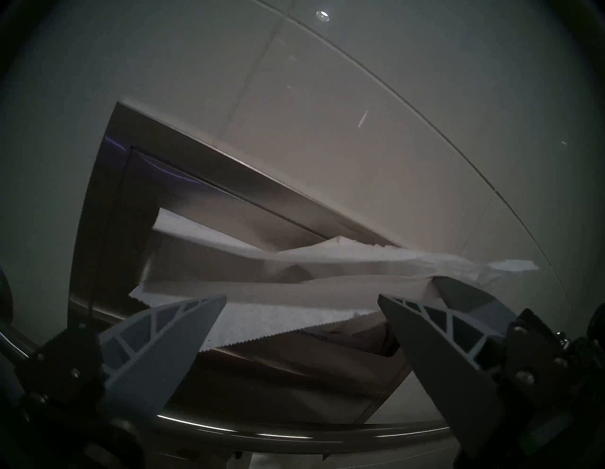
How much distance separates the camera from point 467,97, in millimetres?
About 206 mm

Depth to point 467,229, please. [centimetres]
About 26.2 cm

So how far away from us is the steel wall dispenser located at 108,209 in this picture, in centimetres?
About 16.3 cm

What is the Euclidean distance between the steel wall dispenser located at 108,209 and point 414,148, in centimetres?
About 27.6 cm

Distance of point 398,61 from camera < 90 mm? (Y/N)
N

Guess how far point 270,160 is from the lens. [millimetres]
About 187 mm

